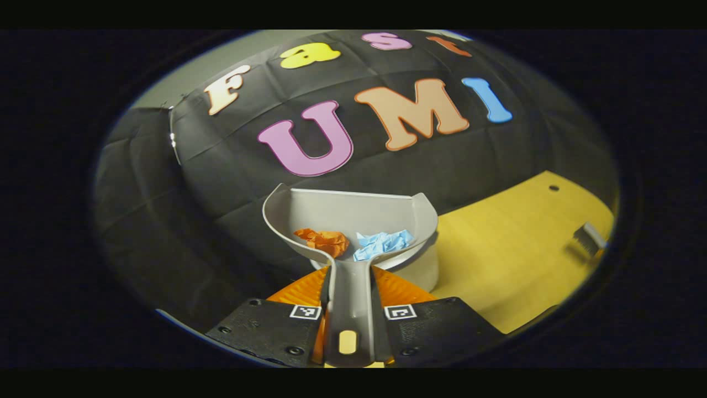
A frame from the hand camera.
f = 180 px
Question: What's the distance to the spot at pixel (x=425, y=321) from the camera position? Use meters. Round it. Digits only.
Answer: 0.06

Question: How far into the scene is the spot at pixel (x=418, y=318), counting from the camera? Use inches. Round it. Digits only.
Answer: 2

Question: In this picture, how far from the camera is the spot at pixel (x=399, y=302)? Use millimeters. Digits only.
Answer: 80

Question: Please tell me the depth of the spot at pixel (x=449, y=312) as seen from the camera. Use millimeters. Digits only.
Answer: 58

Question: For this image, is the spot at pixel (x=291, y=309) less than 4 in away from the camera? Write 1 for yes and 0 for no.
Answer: 1

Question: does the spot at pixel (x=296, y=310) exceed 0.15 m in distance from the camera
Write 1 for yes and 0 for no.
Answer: 0

